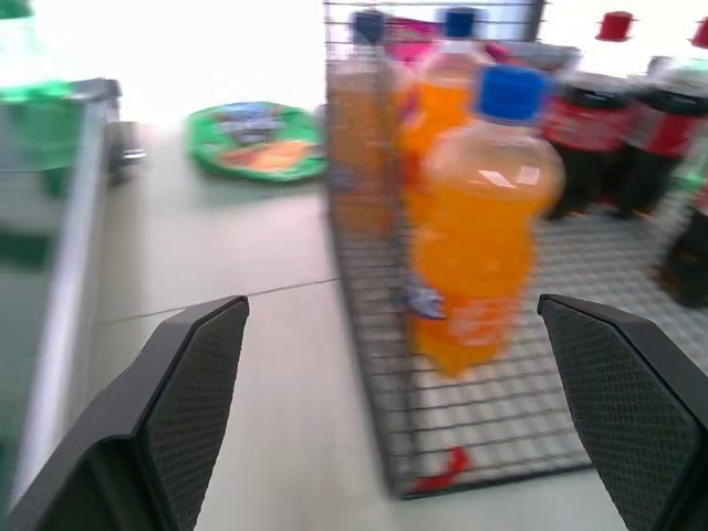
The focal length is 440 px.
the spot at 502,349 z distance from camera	27.7 cm
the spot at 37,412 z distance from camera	16.0 cm
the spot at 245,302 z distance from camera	10.2 cm
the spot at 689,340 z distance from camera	28.1 cm
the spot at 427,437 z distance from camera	22.7 cm
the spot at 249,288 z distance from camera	31.6 cm
